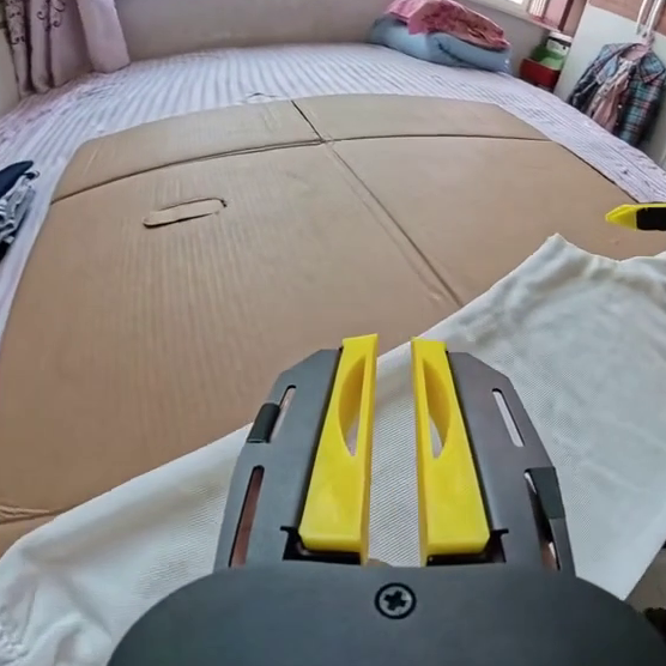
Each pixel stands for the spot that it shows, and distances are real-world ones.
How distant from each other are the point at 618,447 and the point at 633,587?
15.2cm

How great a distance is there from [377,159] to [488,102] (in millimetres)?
903

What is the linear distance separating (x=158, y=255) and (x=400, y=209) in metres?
0.36

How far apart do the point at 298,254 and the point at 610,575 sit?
48.7 centimetres

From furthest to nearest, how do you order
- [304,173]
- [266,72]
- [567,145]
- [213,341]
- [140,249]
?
[266,72] → [567,145] → [304,173] → [140,249] → [213,341]

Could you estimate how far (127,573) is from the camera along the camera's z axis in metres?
0.19

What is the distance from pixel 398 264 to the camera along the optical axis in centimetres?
42.2

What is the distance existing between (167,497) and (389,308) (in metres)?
0.29

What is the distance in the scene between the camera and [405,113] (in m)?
0.78

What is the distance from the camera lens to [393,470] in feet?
0.83

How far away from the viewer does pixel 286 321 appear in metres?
0.36

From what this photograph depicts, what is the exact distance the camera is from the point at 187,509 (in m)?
0.23

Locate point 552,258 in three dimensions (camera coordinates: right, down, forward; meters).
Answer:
(0.318, -0.113, 0.418)

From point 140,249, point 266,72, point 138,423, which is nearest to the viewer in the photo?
point 138,423

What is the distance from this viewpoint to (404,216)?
48.7 centimetres

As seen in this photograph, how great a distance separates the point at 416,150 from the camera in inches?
25.09

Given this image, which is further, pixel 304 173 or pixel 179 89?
pixel 179 89

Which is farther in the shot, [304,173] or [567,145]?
[567,145]

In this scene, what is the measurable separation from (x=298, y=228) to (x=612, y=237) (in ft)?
1.97

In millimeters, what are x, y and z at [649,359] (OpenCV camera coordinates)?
(432, 35, 329)

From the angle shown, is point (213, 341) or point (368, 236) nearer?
point (213, 341)

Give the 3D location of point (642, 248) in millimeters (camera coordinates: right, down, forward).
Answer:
(622, -182, 486)

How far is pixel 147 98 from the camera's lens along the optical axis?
0.90 m
